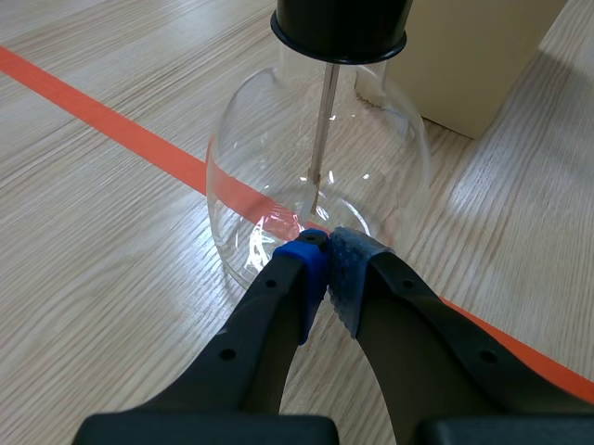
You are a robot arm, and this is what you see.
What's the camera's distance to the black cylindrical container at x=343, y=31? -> Around 9.1 centimeters
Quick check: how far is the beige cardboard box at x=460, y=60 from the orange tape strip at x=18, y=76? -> Around 31.3 centimeters
